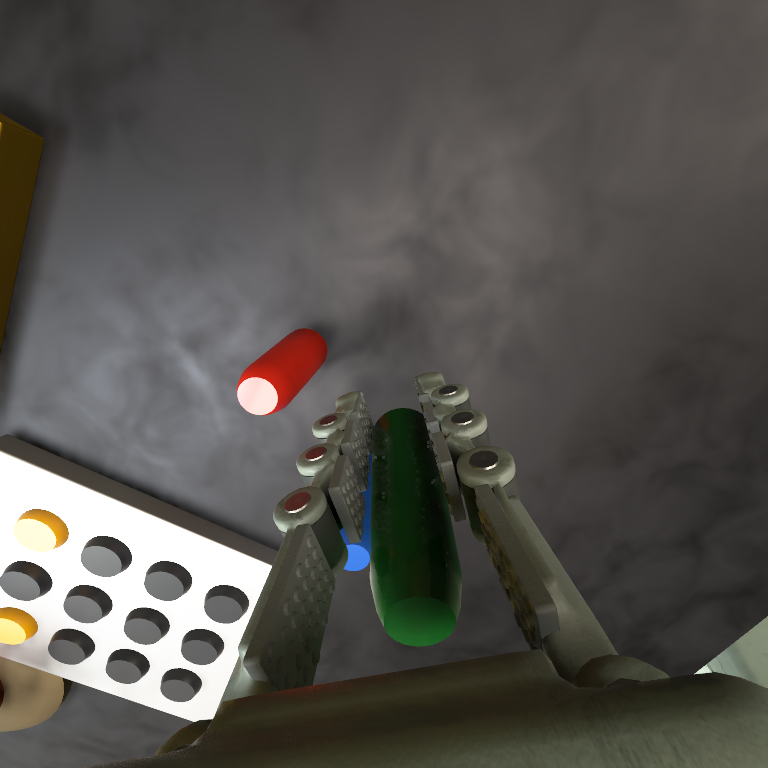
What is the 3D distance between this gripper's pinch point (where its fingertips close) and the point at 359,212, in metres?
0.14

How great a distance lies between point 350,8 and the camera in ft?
0.60

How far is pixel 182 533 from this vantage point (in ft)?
0.89

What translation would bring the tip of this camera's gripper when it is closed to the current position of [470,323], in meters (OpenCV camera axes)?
(0.055, -0.059, 0.086)

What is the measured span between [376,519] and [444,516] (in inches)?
0.85

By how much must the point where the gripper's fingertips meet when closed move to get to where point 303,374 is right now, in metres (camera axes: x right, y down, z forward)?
(-0.047, -0.022, 0.032)

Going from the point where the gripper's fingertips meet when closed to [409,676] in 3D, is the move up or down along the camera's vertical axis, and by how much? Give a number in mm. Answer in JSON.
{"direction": "down", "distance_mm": 20}

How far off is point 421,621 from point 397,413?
0.297 ft

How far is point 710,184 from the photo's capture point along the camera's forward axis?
0.680ft

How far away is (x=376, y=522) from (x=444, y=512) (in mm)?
22

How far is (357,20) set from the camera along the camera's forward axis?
0.18 metres

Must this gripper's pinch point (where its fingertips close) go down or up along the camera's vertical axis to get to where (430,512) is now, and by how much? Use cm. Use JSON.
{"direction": "down", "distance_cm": 2.3}

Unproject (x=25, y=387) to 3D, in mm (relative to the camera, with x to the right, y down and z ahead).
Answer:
(-268, 3, 253)

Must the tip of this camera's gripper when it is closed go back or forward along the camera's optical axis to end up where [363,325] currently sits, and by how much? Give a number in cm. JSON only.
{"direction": "forward", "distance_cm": 8.7}

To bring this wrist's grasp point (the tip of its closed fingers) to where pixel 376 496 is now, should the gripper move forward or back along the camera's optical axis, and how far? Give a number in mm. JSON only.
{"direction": "back", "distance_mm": 30}

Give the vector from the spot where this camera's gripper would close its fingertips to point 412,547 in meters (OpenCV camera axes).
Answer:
(0.003, 0.027, -0.058)

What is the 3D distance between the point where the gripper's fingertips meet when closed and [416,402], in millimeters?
107

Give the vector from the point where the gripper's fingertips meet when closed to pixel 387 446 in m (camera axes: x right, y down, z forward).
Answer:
(-0.003, 0.009, -0.009)

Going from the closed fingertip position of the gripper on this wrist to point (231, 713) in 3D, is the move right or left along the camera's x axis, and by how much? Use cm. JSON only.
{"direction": "left", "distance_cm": 2.4}

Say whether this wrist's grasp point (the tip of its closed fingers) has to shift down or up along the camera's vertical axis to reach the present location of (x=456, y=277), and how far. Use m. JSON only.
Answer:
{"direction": "up", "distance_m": 0.088}
